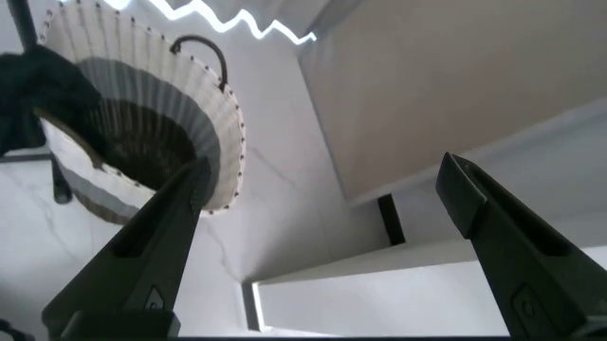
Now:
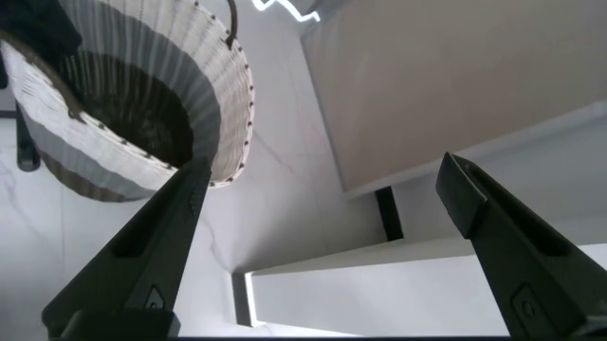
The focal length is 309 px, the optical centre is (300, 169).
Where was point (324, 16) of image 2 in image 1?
[320, 36]
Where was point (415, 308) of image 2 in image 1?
[387, 311]
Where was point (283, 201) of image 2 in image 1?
[287, 214]
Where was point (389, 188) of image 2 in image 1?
[389, 195]
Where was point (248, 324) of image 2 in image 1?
[257, 329]
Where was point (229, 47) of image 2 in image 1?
[222, 91]
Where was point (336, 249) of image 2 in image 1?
[340, 256]
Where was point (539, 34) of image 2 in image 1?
[513, 48]
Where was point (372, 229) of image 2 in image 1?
[374, 235]
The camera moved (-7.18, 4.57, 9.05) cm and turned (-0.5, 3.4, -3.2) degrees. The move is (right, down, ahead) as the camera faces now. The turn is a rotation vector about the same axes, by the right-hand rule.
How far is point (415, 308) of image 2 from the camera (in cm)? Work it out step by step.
Same point in image 1: (387, 311)
Lens distortion: small
Without the rotation = (387, 311) rotated by (0.5, -3.4, 3.2) degrees = (359, 310)
Parallax in x = 359 - 415 = -56 px
Pixels from centre = 359 - 300 = 59 px
Depth = (focal length * move right - pixels from centre * move ahead) / parallax = (309 * (-7.18) - 59 * 9.05) / (-56) = (-2218.62 - 533.95) / (-56) = -2752.57 / (-56) = 49.2 cm
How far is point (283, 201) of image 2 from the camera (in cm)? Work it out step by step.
Same point in image 1: (287, 214)
Lens distortion: small
Without the rotation = (287, 214) rotated by (0.5, -3.4, 3.2) degrees = (266, 210)
Parallax in x = 266 - 283 = -17 px
Pixels from centre = 266 - 300 = -34 px
Depth = (focal length * move right - pixels from centre * move ahead) / parallax = (309 * (-7.18) - (-34) * 9.05) / (-17) = (-2218.62 - (-307.7)) / (-17) = -1910.92 / (-17) = 112.4 cm
